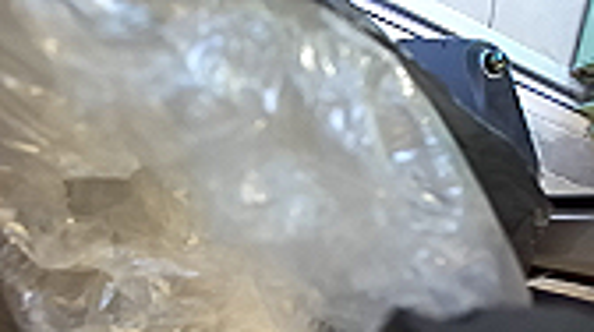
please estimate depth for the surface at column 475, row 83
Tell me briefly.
The surface at column 475, row 83 is at a depth of 580 mm.
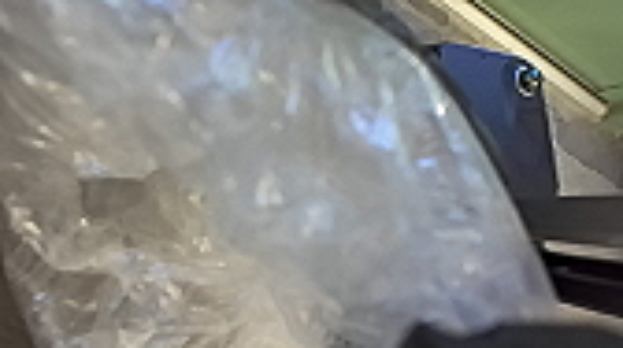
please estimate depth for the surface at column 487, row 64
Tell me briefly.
The surface at column 487, row 64 is at a depth of 581 mm.
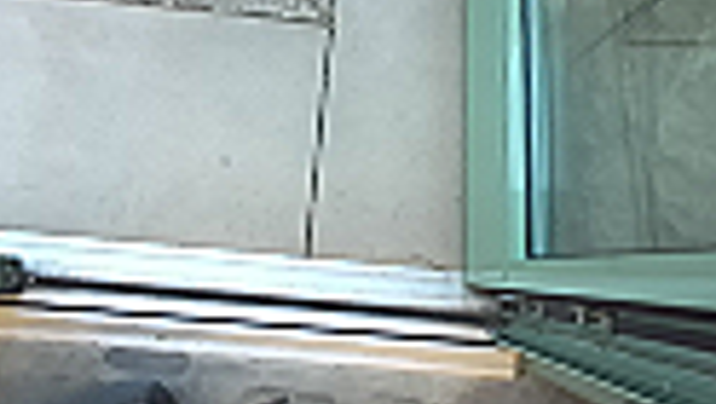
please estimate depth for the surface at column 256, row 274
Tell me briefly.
The surface at column 256, row 274 is at a depth of 1070 mm.
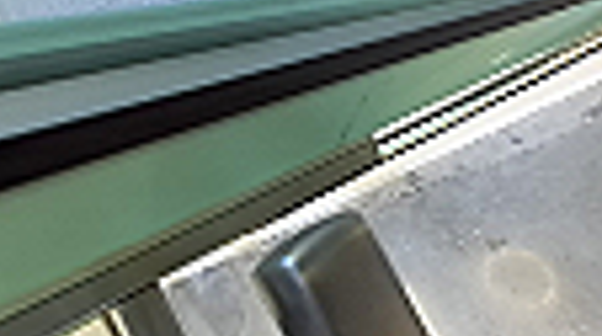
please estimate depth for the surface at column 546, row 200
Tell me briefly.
The surface at column 546, row 200 is at a depth of 1131 mm.
